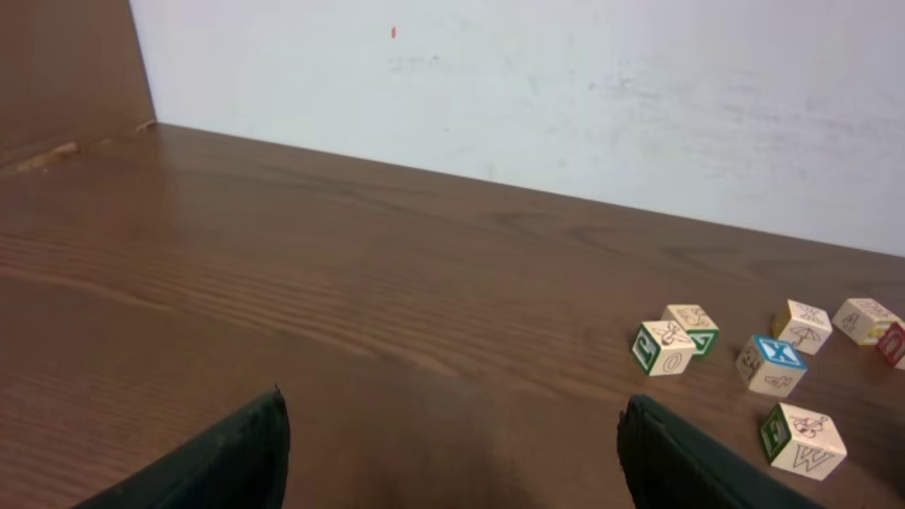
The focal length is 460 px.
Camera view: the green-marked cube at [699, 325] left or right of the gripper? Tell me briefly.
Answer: Pretty sure it's right.
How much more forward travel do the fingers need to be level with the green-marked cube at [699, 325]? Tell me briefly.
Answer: Approx. 22.3 cm.
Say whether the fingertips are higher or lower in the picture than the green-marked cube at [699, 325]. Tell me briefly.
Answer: The fingertips are lower in the picture.
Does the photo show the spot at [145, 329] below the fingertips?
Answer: No.
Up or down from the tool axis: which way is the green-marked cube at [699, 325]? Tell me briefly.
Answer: You'd move down.
